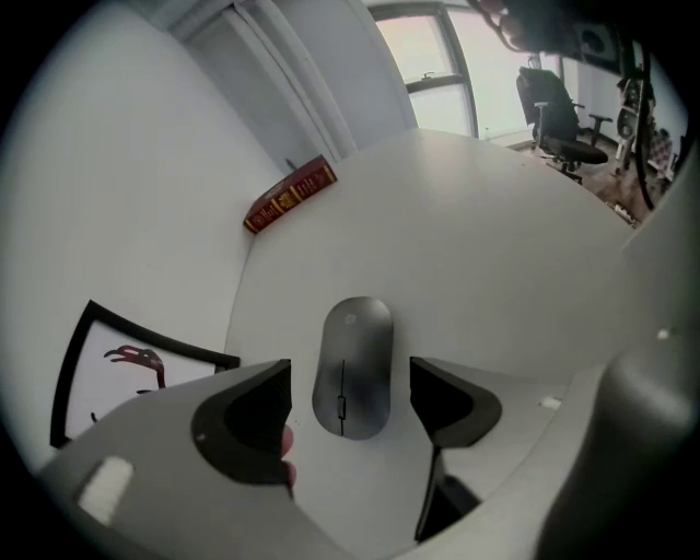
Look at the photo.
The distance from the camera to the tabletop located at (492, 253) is 5.0 in.
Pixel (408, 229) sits 7.5 in from the camera.
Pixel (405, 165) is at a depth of 11.2 in.
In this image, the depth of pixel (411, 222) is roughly 7.6 in.
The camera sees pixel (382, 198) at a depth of 9.8 in.
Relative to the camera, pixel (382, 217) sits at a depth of 8.8 in.
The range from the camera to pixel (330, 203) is 12.5 in.
